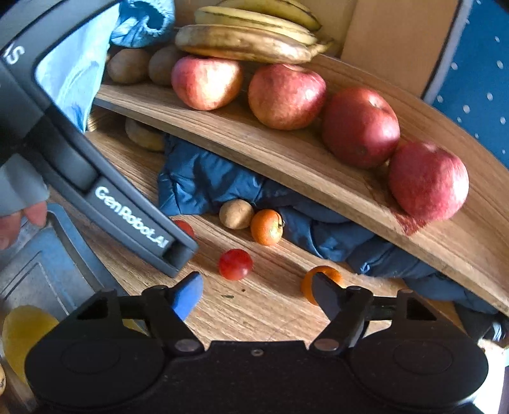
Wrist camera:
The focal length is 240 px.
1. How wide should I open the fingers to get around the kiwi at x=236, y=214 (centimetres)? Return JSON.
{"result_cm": 2.8}
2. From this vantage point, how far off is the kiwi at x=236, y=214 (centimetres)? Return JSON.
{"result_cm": 19.7}
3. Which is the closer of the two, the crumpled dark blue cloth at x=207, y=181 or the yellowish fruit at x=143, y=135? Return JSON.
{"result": "crumpled dark blue cloth"}
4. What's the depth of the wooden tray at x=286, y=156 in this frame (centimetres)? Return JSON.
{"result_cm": 18.0}
